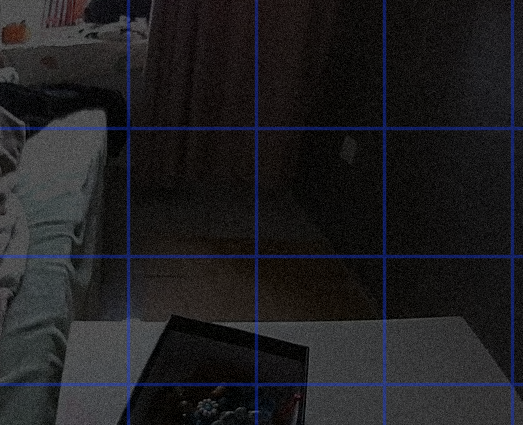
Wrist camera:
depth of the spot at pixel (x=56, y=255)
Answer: Approximately 0.45 m.
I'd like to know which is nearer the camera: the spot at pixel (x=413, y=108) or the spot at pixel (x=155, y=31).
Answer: The spot at pixel (x=413, y=108).
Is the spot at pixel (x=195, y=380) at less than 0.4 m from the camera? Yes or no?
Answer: Yes.
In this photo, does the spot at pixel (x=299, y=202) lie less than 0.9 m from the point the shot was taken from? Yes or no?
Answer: No.
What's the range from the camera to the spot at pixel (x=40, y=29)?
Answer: Approximately 1.90 m.
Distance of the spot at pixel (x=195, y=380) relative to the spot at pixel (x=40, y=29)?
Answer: Approximately 2.33 m.
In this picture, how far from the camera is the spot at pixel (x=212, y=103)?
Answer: Approximately 1.58 m.
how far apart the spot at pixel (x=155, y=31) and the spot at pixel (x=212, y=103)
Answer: Approximately 0.37 m.
